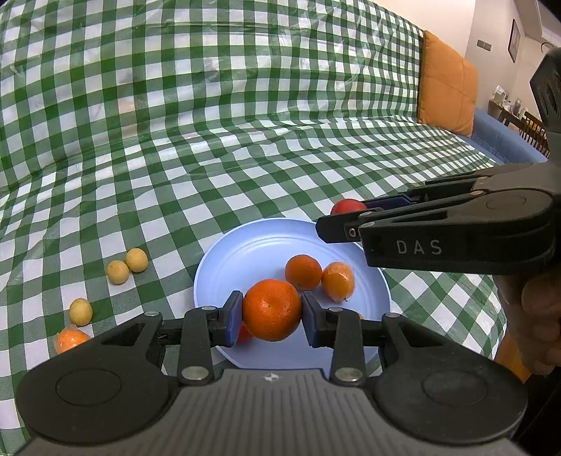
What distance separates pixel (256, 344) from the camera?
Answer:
~21.9 cm.
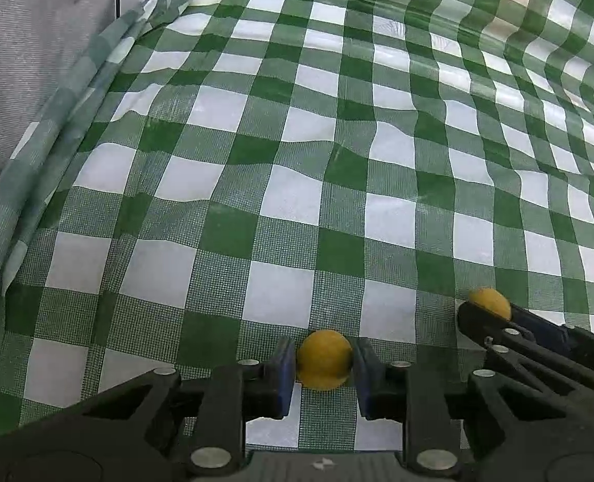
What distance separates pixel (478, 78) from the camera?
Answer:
~31.9 cm.
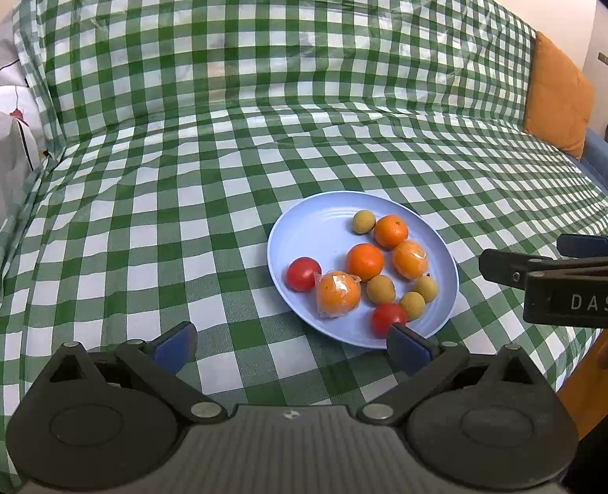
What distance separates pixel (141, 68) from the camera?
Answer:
~40.2 cm.
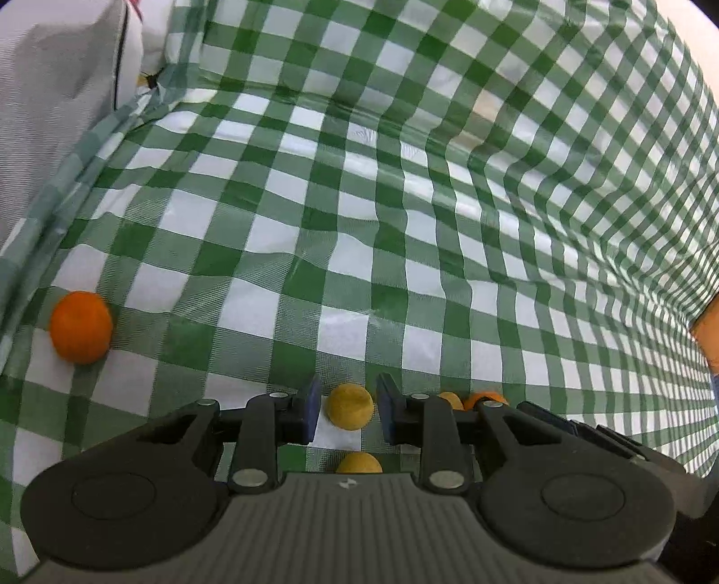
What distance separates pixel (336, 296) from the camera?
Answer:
~22.2 cm.
